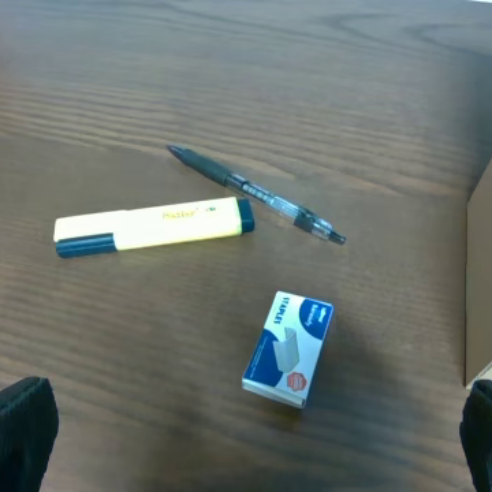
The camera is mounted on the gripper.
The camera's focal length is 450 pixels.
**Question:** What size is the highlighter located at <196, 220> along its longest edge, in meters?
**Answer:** 0.116 m

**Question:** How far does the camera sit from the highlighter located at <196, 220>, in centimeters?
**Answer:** 26.6 cm

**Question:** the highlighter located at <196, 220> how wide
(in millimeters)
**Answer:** 22 mm

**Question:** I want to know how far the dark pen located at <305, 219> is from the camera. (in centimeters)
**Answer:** 27.9 cm

